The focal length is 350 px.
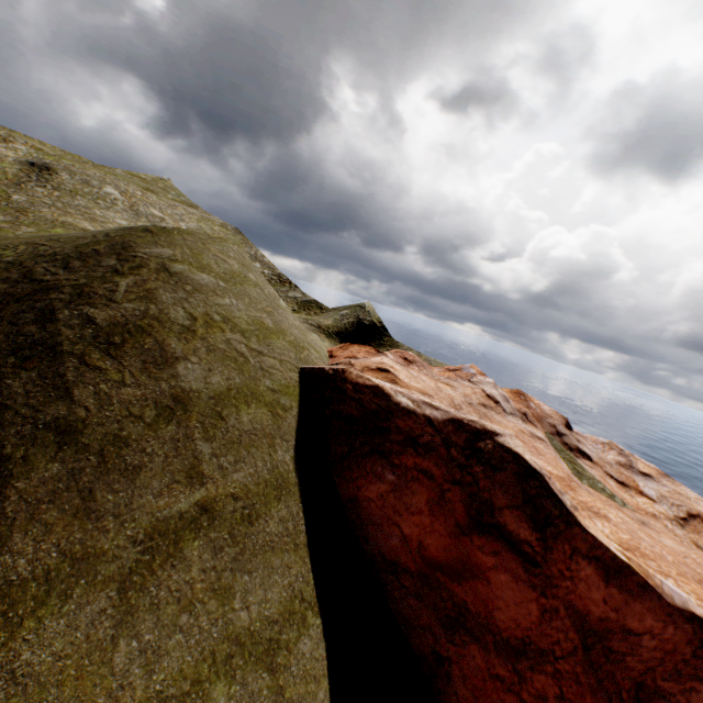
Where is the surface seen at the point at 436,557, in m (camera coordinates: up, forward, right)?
(-7.68, 13.11, 3.17)

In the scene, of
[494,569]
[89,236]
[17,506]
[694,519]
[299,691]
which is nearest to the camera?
[17,506]

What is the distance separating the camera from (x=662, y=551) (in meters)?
17.2

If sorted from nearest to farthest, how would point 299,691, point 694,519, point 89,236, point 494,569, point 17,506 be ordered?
point 17,506, point 299,691, point 494,569, point 89,236, point 694,519

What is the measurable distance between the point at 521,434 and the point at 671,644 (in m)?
11.9

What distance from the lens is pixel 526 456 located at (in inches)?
533

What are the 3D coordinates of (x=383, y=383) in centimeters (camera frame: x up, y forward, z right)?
(-152, 1645, 152)

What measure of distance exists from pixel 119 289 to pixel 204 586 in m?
11.2

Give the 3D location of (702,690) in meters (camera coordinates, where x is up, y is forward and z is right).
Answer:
(-11.14, 11.55, 11.54)

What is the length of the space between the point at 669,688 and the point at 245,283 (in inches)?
895

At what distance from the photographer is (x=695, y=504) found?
2853cm

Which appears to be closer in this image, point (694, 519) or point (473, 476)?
point (473, 476)

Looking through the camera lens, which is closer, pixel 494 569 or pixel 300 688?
pixel 300 688

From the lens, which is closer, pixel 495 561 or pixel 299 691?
pixel 299 691

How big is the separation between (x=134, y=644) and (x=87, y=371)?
7.81m

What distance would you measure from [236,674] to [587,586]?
11.1 metres

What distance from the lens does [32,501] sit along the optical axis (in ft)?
29.4

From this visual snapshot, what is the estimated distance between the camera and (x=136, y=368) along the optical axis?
12289mm

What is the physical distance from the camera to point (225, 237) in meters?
20.5

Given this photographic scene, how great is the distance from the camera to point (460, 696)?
1175 centimetres

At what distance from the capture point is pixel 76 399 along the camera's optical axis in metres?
10.8

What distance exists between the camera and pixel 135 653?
8.29 m

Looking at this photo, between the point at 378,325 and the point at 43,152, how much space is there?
1843 inches
